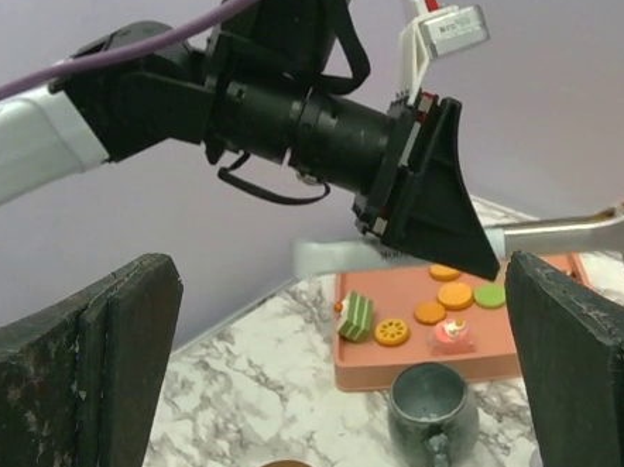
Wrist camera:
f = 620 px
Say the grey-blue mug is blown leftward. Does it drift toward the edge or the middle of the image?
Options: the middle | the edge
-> the middle
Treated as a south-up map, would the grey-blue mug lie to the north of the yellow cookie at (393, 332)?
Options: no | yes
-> yes
